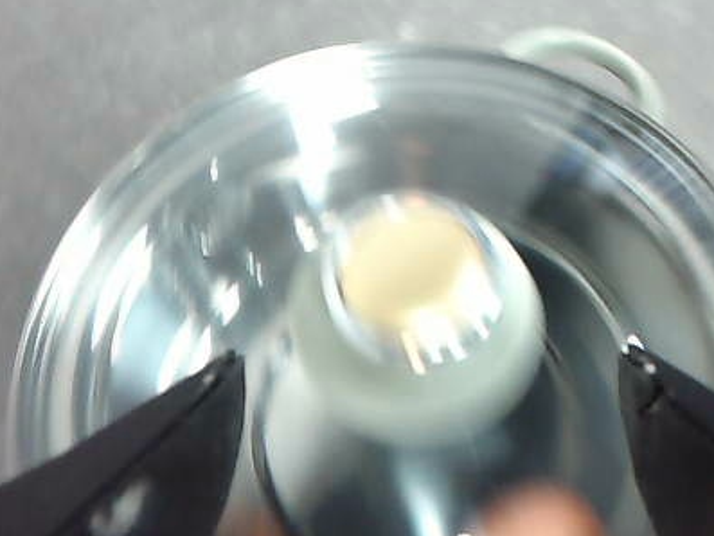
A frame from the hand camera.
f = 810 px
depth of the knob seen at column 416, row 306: 0.207 m
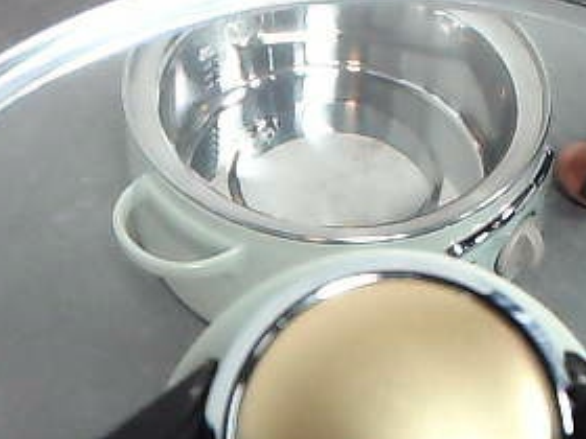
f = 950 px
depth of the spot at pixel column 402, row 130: 0.592 m
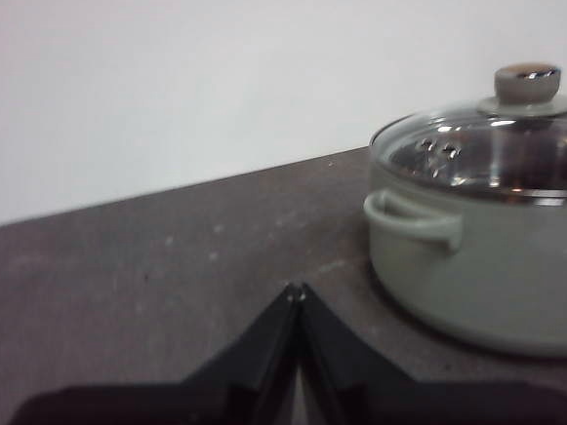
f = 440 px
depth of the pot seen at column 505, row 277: 0.279 m
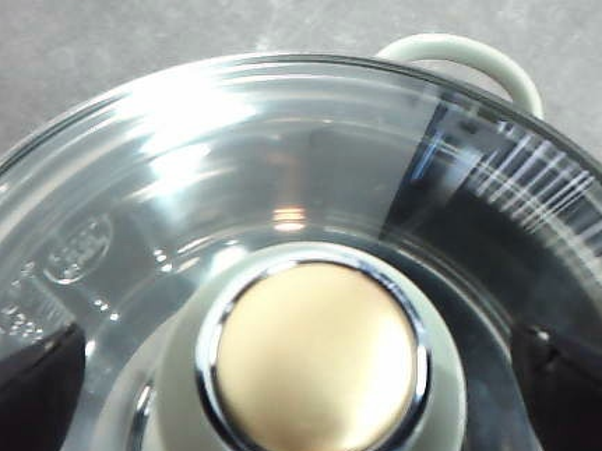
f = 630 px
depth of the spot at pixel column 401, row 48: 0.252 m
